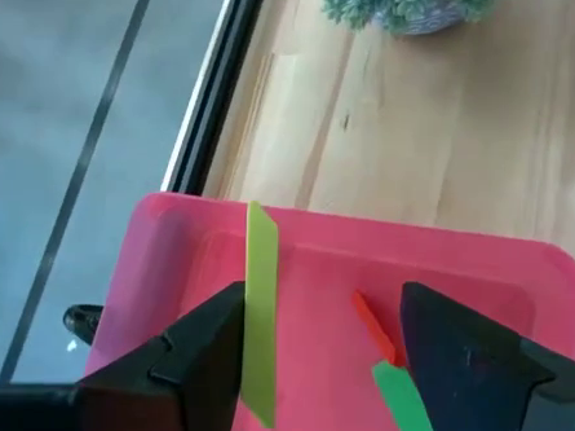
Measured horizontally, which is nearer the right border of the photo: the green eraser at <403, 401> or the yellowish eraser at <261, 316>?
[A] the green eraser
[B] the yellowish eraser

[A]

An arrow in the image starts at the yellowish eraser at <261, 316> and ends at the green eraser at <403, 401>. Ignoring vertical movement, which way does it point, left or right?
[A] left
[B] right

[B]

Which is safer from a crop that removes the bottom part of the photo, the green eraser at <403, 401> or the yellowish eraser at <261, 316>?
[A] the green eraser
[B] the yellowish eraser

[B]

